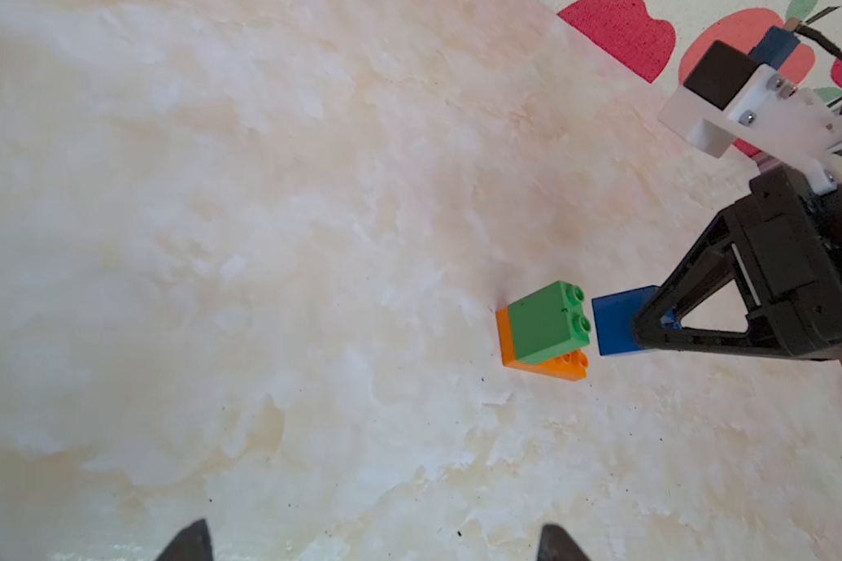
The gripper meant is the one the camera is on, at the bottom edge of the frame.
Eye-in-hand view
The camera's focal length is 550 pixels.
approach-axis distance from the fingertips to the green lego brick @ x=550, y=328 - 17.8cm
the green lego brick @ x=550, y=328 horizontal side vs hand - right
